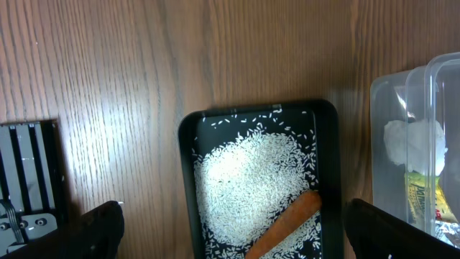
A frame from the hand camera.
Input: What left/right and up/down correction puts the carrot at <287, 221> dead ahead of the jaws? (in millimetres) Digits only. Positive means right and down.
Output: [+73, +168]
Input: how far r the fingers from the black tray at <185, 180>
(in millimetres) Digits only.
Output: 213
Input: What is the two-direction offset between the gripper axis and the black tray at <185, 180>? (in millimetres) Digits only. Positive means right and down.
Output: [-58, +116]
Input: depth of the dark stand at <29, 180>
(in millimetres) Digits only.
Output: 263
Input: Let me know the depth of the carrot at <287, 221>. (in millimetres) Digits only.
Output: 302
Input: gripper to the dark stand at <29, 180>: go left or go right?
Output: left
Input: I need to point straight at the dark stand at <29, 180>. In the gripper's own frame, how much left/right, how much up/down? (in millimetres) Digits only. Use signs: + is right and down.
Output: [-230, +95]
